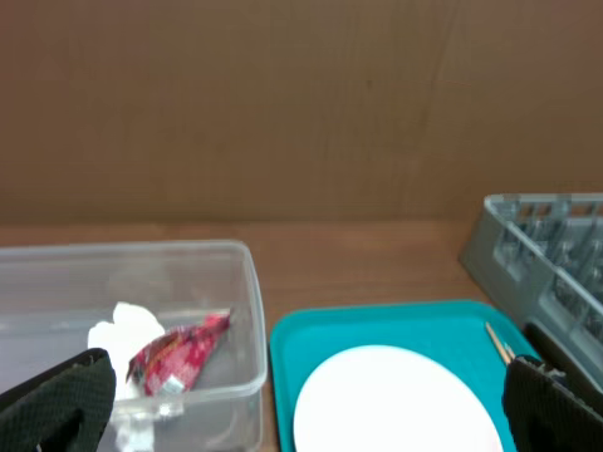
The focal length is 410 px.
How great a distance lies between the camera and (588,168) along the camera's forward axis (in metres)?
0.709

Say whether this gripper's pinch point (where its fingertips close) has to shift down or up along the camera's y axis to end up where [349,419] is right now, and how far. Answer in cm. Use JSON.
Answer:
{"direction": "down", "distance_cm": 14.8}

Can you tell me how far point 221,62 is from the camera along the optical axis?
52.5 centimetres

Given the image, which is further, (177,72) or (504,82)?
(504,82)

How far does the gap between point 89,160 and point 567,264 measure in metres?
0.711

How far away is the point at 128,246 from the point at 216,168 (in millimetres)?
223

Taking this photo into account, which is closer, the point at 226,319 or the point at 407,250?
the point at 226,319

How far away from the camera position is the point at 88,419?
8.6cm

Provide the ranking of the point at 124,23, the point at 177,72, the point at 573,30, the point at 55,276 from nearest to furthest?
1. the point at 55,276
2. the point at 124,23
3. the point at 177,72
4. the point at 573,30

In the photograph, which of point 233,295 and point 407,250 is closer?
point 233,295

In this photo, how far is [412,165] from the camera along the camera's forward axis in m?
0.652

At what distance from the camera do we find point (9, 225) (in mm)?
600

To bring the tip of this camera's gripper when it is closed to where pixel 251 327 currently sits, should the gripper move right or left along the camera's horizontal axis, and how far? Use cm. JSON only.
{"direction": "left", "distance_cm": 4.5}

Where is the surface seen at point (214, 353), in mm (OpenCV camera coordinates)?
(-92, 135, 432)

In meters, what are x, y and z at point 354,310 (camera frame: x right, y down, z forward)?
(0.065, 0.102, 0.492)

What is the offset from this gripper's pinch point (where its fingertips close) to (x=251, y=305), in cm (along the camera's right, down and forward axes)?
(-4.6, 3.8, 27.7)

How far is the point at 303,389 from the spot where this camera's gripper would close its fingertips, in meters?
0.314

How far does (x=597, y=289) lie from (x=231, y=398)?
54.1 cm

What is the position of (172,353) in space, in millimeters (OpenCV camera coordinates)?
(-125, 124, 399)

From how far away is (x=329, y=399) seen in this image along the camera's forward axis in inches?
15.39

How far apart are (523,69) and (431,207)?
0.251 metres

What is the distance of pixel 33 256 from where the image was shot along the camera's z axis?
0.398 m

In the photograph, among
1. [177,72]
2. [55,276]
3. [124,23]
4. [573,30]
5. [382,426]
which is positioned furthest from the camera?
[573,30]

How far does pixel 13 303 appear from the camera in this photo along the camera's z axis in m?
0.421

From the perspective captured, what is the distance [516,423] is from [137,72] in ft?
1.809

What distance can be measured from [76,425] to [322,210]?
23.68 inches

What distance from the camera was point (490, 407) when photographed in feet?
1.348
